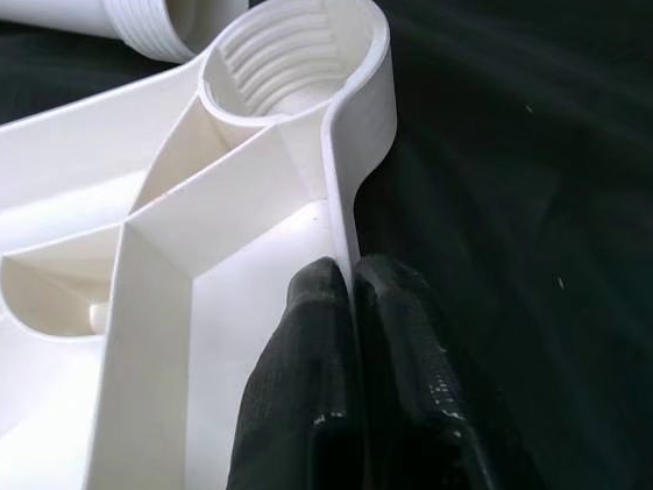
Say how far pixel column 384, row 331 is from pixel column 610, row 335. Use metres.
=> About 0.074 metres, straight-line.
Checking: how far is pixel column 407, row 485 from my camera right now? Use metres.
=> It's roughly 0.060 metres from the lens.
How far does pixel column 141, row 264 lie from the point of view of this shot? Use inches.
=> 5.1 inches or so.
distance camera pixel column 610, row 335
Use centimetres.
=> 11.2 centimetres from the camera.
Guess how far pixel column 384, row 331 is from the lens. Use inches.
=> It's roughly 2.7 inches from the lens.
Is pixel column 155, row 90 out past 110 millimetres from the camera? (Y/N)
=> Y
